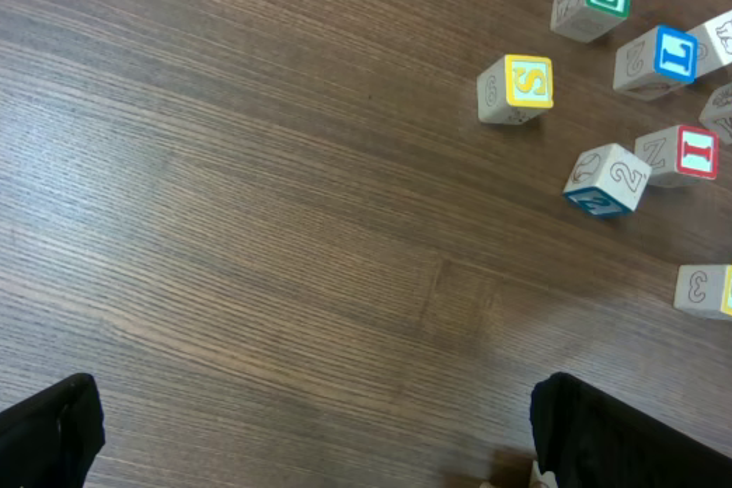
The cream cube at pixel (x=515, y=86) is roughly 4.1 cm across.
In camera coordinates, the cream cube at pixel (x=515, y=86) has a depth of 25.3 cm.
